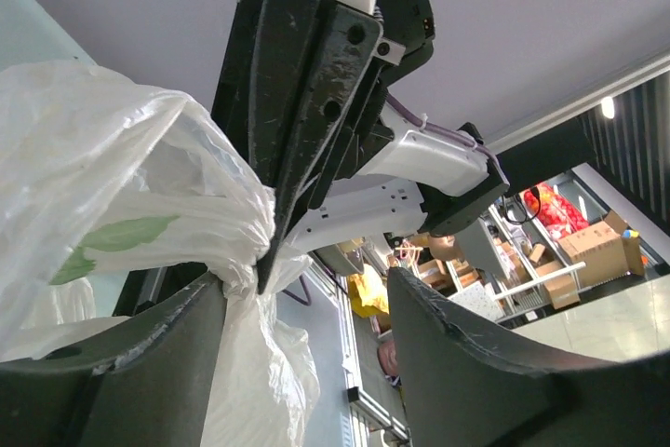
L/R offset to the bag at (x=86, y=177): Left by 0.059 m.
